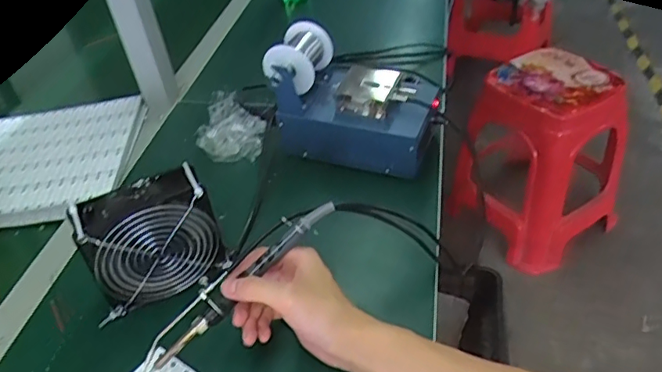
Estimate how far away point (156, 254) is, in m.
0.483
